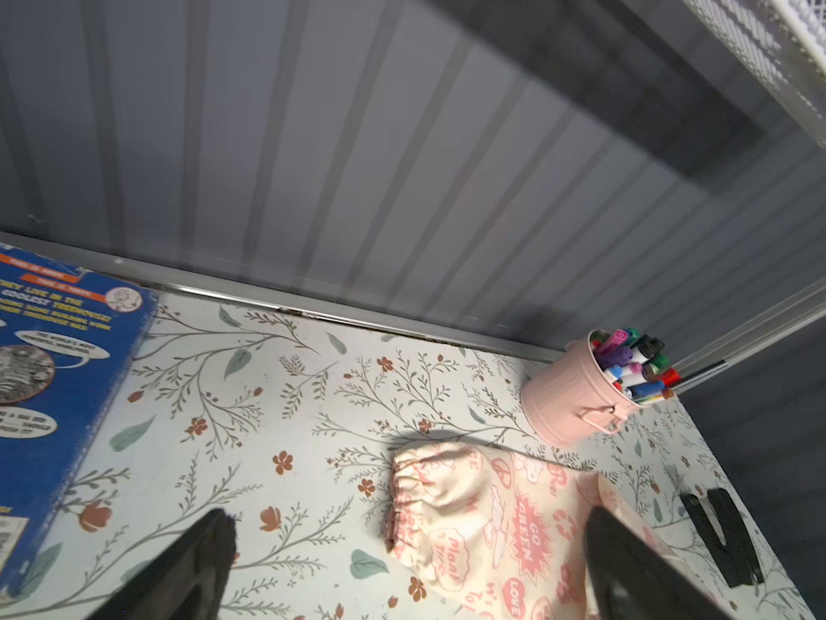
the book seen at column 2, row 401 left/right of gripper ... Left
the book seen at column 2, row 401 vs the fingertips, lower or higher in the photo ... Higher
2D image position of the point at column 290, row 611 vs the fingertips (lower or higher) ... Lower
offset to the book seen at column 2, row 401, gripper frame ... 240 mm left / 49 mm down / 109 mm forward
